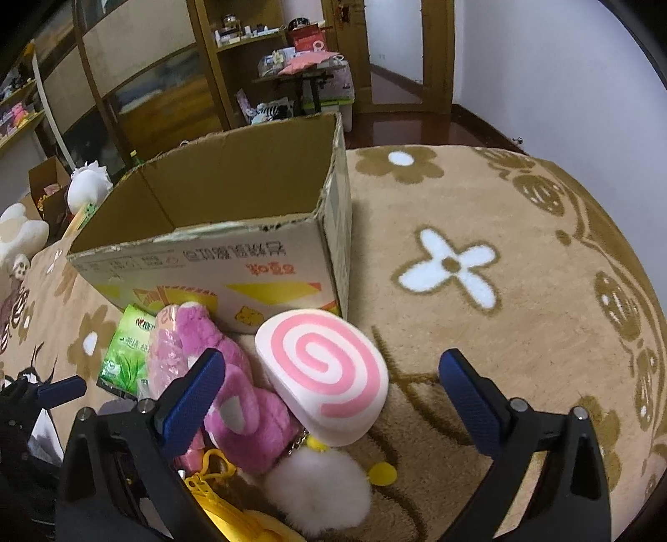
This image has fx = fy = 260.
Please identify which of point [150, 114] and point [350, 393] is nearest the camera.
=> point [350, 393]
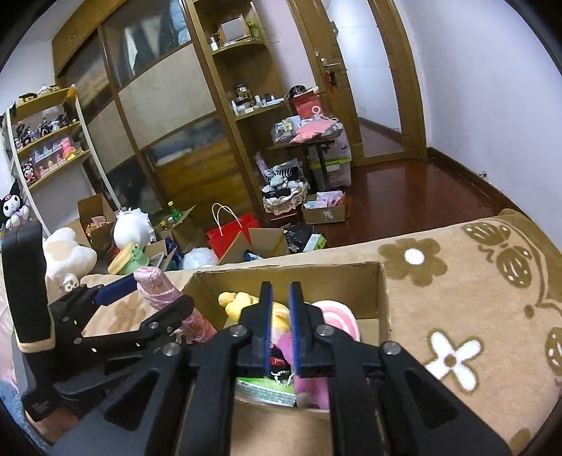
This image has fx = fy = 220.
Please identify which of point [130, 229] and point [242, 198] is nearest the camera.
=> point [130, 229]
